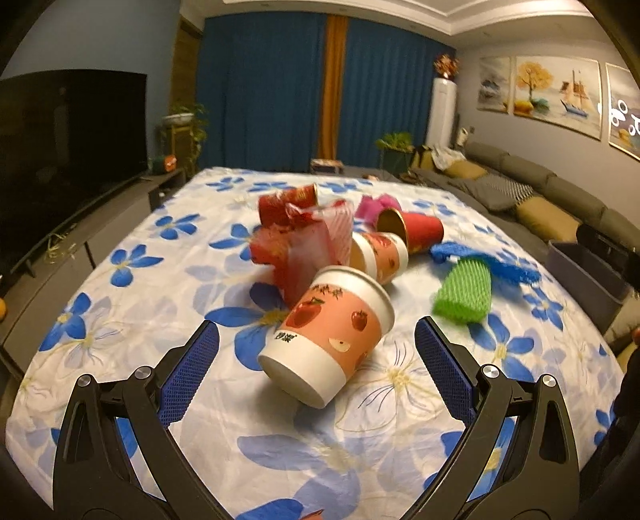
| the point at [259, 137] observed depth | 302.5 cm. |
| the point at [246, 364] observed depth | 17.2 cm. |
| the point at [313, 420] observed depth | 13.7 cm. |
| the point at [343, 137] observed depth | 313.7 cm. |
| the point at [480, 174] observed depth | 201.3 cm. |
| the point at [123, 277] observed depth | 23.6 cm. |
